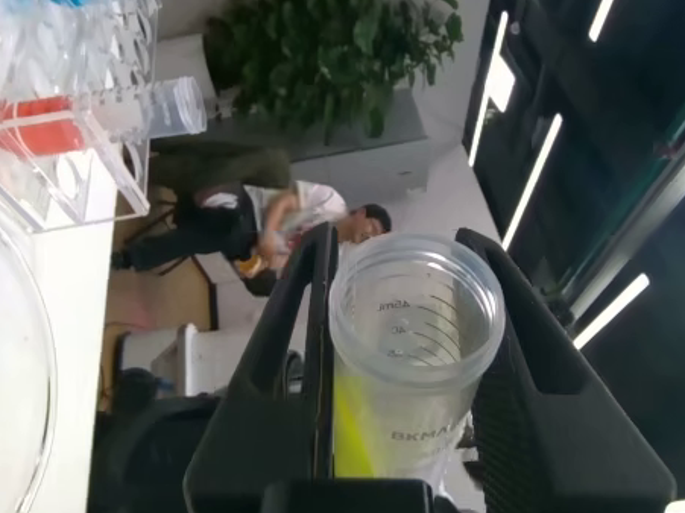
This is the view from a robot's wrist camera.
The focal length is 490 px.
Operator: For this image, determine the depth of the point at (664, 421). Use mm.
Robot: Looks like 3728 millimeters.
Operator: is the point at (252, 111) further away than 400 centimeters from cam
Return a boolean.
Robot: False
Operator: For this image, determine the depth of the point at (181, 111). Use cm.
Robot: It's roughly 27.1 centimeters from the lens.
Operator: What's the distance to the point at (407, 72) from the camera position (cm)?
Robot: About 303.0 centimeters.
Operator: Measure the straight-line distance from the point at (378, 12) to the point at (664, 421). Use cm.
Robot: Somewhere around 365.9 centimeters.
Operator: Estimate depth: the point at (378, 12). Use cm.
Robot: Estimated at 284.9 centimeters.
